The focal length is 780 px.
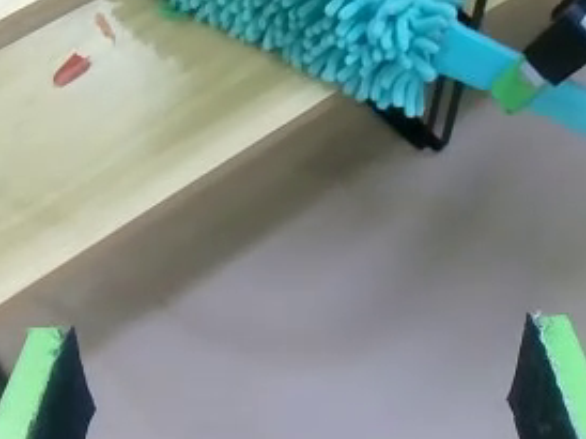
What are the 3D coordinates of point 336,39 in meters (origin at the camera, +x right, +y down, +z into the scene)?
(0.027, -0.108, 0.461)

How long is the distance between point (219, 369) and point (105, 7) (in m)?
0.275

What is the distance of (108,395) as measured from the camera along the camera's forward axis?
0.553m

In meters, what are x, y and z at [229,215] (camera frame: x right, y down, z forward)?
(-0.051, -0.003, 0.630)

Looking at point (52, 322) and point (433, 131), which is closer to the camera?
point (52, 322)

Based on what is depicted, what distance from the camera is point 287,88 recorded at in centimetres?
49.5

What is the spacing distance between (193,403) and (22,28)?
0.337 meters

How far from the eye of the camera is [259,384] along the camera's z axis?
1.843ft

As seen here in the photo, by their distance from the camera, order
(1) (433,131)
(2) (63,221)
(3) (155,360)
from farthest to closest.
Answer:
1. (1) (433,131)
2. (3) (155,360)
3. (2) (63,221)

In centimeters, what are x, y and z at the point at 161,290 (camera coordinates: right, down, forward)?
(-10.2, 5.6, 59.6)

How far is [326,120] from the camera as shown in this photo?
0.682m

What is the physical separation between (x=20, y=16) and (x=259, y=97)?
22.2cm

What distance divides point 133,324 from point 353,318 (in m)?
0.168

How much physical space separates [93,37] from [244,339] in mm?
246

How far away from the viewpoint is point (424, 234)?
627 mm

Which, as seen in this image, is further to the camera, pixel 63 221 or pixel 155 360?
pixel 155 360

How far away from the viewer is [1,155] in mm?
464

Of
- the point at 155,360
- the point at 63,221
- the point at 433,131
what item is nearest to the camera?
the point at 63,221

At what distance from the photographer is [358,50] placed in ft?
1.509

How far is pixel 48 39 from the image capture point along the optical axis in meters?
0.514

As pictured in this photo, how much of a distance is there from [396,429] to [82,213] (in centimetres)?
27.2

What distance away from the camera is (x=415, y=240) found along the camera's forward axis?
2.045 ft

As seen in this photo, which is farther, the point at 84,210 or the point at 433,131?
the point at 433,131
